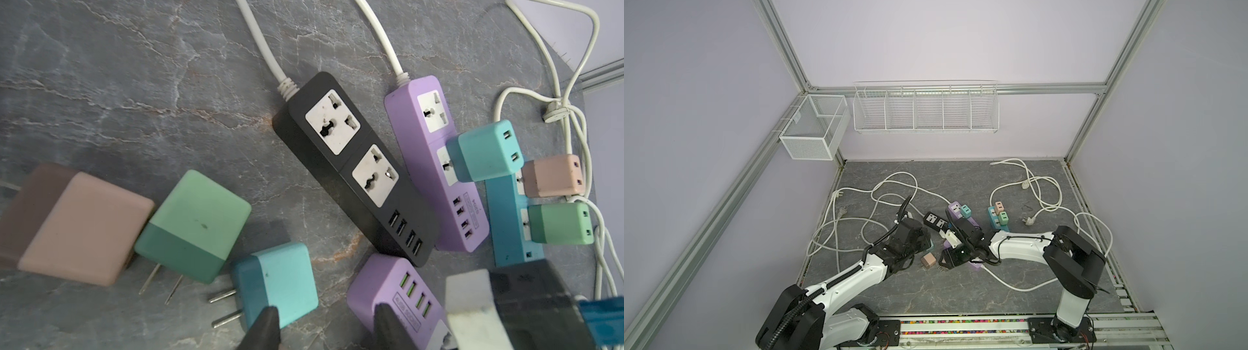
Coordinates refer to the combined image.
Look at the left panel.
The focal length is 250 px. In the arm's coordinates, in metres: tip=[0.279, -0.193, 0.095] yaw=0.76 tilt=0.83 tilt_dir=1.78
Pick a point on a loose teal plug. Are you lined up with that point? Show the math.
Loose teal plug: at (274, 283)
Spot straight below the gripper: (270, 293)
Offset right in the image ≈ 0.002 m
Offset up in the image ≈ 0.005 m
Image right, in the arm's axes = (cos(yaw), sin(yaw)) = (cos(0.76), sin(0.76)) = (0.725, 0.689)
Image up, in the arm's axes = (-sin(yaw), cos(yaw)) = (-0.689, 0.725)
Move = offset right × image right + offset up × image up = 0.002 × (0.725, 0.689) + 0.005 × (-0.689, 0.725) = (-0.002, 0.005) m
Target = tip + move = (0.279, -0.193) + (-0.002, 0.005) = (0.277, -0.188) m
Length of the move = √((-0.002)² + 0.005²) = 0.005 m
Lined up (within 0.02 m)? 0.005 < 0.02, so yes
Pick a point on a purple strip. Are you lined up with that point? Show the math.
Purple strip: at (396, 290)
Spot straight below the gripper: (270, 293)
Offset right in the image ≈ 0.092 m
Offset up in the image ≈ -0.006 m
Image right, in the arm's axes = (cos(yaw), sin(yaw)) = (cos(0.76), sin(0.76)) = (0.725, 0.689)
Image up, in the arm's axes = (-sin(yaw), cos(yaw)) = (-0.689, 0.725)
Move = offset right × image right + offset up × image up = 0.092 × (0.725, 0.689) + (-0.006) × (-0.689, 0.725) = (0.071, 0.059) m
Target = tip + move = (0.279, -0.193) + (0.071, 0.059) = (0.350, -0.134) m
Length of the move = √(0.071² + 0.059²) = 0.092 m
Lined up (within 0.02 m)? 0.092 ≥ 0.02, so no
